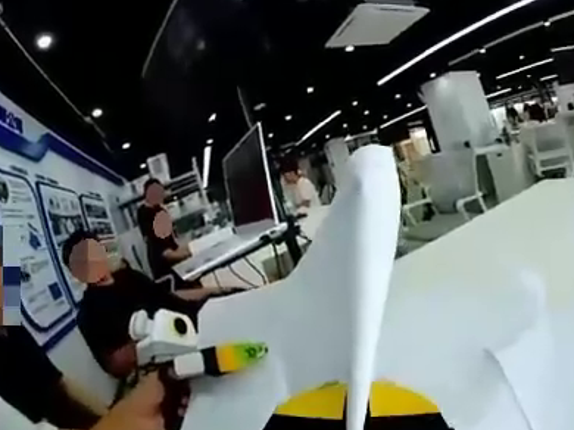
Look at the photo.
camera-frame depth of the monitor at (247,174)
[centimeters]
The depth is 80.9cm.
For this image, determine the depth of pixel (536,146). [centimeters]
Maybe 251.4cm.
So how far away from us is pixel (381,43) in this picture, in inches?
I'd estimate 131.0in.
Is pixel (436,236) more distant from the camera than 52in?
yes
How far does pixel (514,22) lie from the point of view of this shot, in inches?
131.4in or so.
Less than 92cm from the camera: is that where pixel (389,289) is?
yes
